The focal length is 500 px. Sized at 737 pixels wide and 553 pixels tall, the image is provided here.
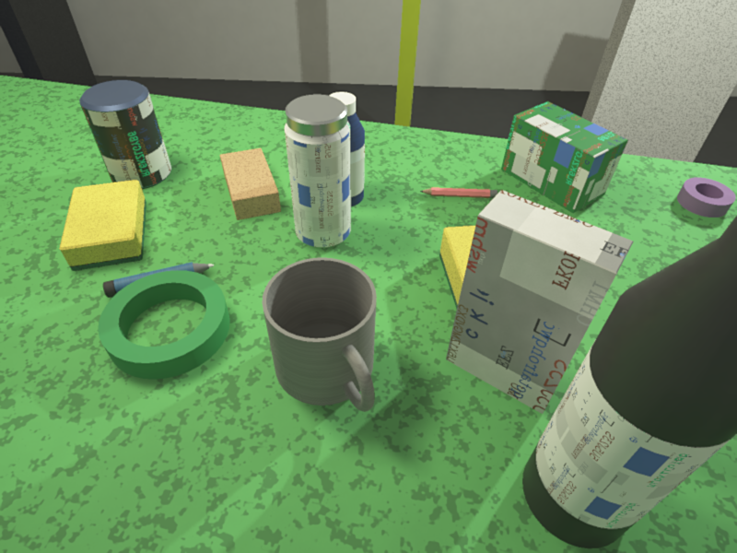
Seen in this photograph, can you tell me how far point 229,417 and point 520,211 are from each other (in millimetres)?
276

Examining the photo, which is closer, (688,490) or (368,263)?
(688,490)

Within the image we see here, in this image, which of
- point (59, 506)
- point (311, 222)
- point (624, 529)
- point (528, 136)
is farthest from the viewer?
point (528, 136)

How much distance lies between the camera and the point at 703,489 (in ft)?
1.220

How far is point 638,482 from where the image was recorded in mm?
267

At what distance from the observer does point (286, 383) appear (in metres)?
0.412

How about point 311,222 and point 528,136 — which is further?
point 528,136

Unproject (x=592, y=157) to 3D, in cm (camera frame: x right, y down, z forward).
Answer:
(24.9, -13.2, 55.2)

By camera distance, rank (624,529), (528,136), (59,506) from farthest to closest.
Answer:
(528,136)
(59,506)
(624,529)

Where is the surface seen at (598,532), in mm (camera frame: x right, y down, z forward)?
(148, 164, 320)

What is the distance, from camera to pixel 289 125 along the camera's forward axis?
45.9cm

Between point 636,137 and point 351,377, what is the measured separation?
6.977 feet

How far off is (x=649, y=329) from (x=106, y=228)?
1.648ft

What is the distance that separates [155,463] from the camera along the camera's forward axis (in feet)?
1.238

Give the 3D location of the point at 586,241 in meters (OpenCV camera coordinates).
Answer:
(0.138, -0.023, 0.316)

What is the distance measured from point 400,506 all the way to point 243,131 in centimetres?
56.7

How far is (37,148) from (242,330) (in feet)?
1.503

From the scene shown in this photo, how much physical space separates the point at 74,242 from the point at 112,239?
0.037 metres

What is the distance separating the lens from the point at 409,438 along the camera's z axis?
396mm

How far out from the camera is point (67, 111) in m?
0.758

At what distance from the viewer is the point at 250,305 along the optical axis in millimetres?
491

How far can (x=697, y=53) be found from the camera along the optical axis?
181.8cm

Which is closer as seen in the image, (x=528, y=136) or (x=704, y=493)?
(x=704, y=493)
